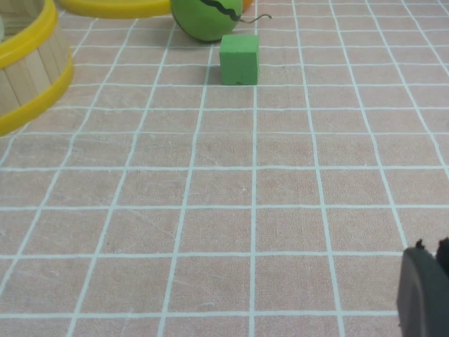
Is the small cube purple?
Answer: No, it's green.
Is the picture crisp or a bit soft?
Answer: A bit soft.
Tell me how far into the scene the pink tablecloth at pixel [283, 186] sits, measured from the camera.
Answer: Around 30.5 cm
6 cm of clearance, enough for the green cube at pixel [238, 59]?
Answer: Yes
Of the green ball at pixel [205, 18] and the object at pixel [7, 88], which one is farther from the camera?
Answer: The green ball
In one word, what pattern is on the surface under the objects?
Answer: Grid
